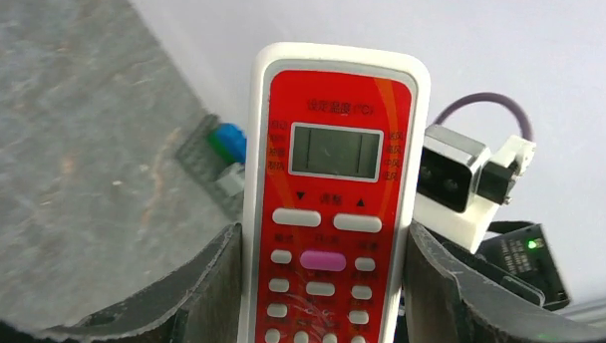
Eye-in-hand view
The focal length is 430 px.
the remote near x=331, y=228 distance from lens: 5.3 in
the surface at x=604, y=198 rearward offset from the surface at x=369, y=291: 19.4 in
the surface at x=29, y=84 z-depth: 18.4 in
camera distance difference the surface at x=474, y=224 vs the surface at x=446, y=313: 6.2 in
